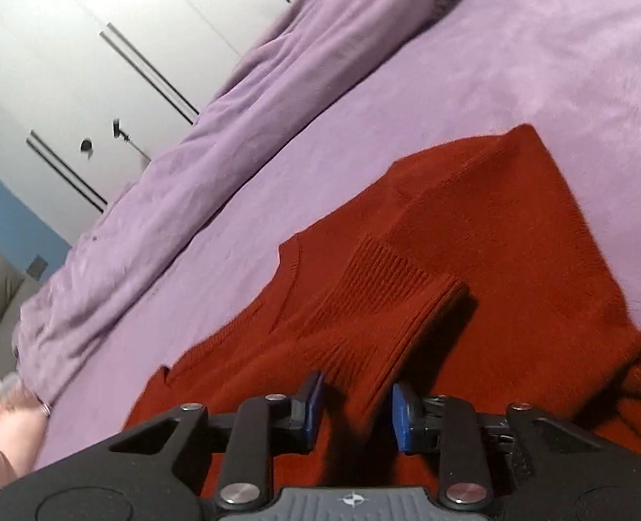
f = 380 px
1. Say how far the spot at pixel column 379, row 309 is from the cardigan at column 503, row 220. (Unit: millimetres) Answer in a sentence.
The vector from the spot at pixel column 379, row 309 to the cardigan at column 503, row 220 has a length of 66 millimeters.
2. Which is farther from the spot the photo was taken from, the cardigan at column 503, row 220 or the spot at pixel column 502, row 88? Answer in a sentence.
Of the cardigan at column 503, row 220 and the spot at pixel column 502, row 88, the one with the larger depth is the spot at pixel column 502, row 88.
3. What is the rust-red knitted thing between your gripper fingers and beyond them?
A sweater or similar knitted garment
4. The spot at column 390, row 297 closer than the spot at pixel column 345, row 223? Write 1 for yes and 0 for no.
1
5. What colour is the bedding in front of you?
The bedding is light purple.
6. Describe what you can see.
A rust-red knitted garment lies on soft purple bedding in front of the black gripper, with white cabinets with dark handles in the background.
